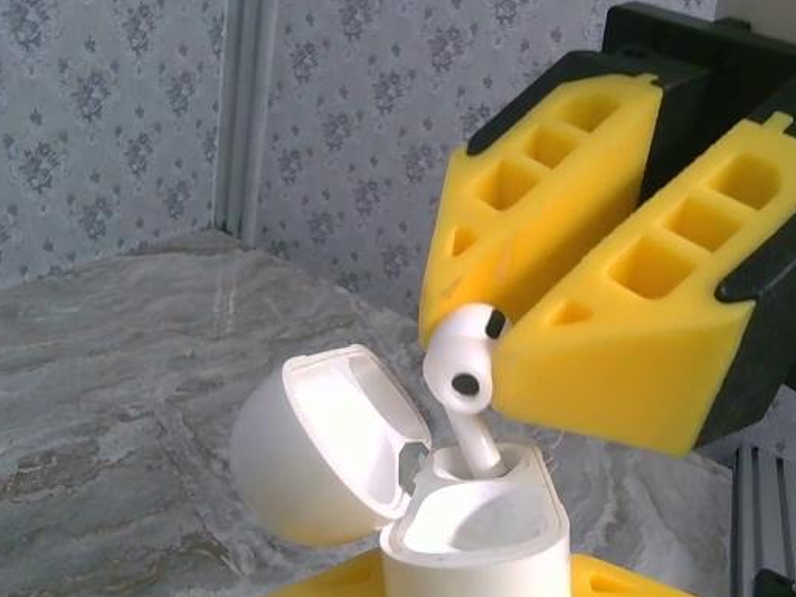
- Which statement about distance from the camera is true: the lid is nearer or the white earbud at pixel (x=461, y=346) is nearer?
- The lid is nearer.
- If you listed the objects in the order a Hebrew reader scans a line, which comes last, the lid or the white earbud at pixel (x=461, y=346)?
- The lid.
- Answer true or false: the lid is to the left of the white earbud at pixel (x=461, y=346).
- True.
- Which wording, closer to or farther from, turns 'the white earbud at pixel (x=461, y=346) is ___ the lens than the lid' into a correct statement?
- Farther from.
